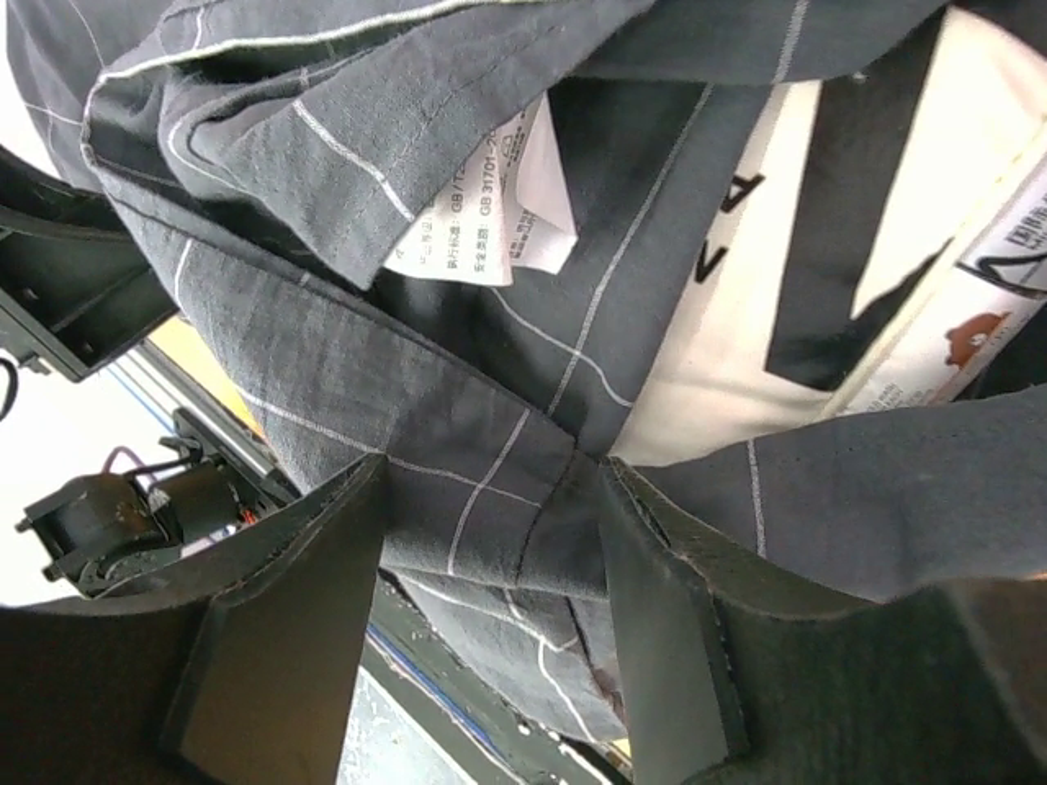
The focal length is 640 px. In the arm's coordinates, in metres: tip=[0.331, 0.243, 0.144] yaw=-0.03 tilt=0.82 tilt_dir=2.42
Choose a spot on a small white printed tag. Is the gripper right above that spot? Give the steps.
Small white printed tag: at (503, 216)
Spot straight below the gripper: (517, 457)
Offset right in the image ≈ 0.008 m, ignoring height (the point only appears left of the landing spot because of the viewpoint)
Offset up in the image ≈ 0.059 m
Image right, in the arm's axes = (cos(yaw), sin(yaw)) = (cos(-0.03), sin(-0.03)) = (1.000, -0.030)
Image up, in the arm's axes = (-sin(yaw), cos(yaw)) = (0.030, 1.000)
Move = offset right × image right + offset up × image up = 0.008 × (1.000, -0.030) + 0.059 × (0.030, 1.000) = (0.010, 0.059) m
Goal = tip + move = (0.331, 0.243) + (0.010, 0.059) = (0.341, 0.302) m
Length of the move = √(0.010² + 0.059²) = 0.060 m
Lined up (within 0.02 m)? 0.060 ≥ 0.02, so no
